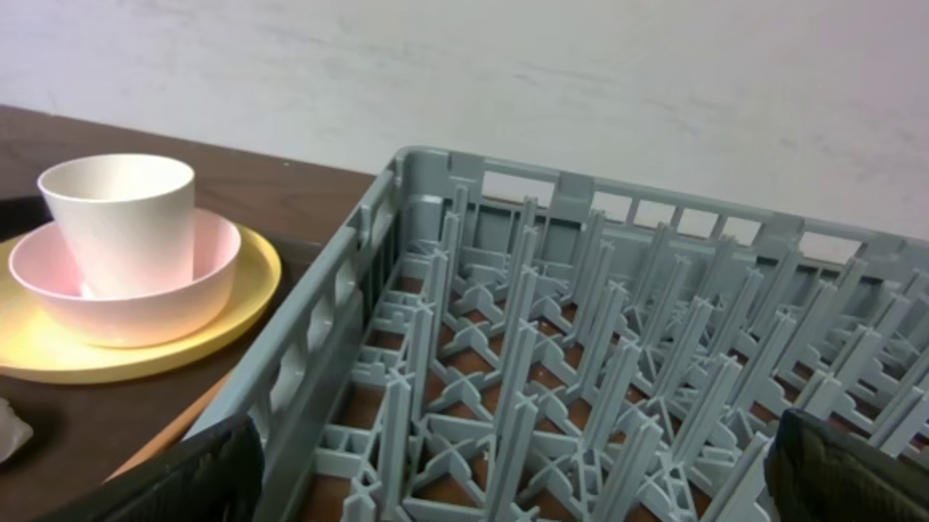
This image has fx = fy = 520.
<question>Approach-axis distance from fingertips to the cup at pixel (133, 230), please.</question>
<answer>Approx. 20.4cm.</answer>
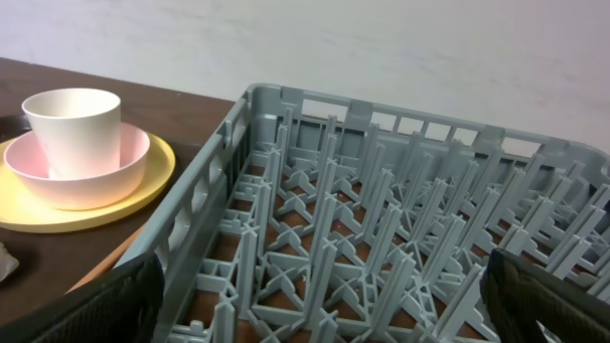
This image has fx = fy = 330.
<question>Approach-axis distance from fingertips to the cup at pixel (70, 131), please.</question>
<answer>Approx. 19.9cm.</answer>
